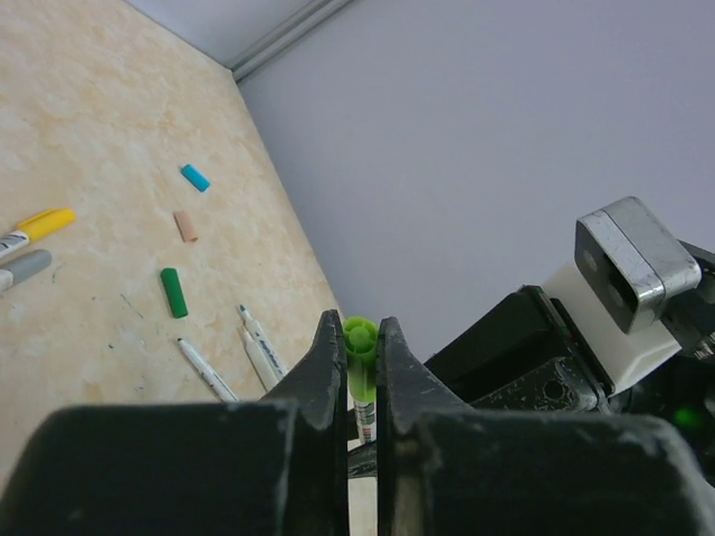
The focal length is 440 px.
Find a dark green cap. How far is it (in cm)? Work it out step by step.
Pixel: (172, 292)
Edges: (166, 268), (181, 317)
Apparent span = √((181 − 166)² + (317 − 268)²) = 51 px
Physical span ≈ 4.3 cm
Distance from the camera = focal length × physical span / apparent span = 440 × 4.3 / 51 = 37.1 cm
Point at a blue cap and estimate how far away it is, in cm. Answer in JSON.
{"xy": [193, 178], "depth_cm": 46.1}
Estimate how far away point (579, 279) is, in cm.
19.9
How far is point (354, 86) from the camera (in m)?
0.706
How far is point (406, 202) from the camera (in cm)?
69.1
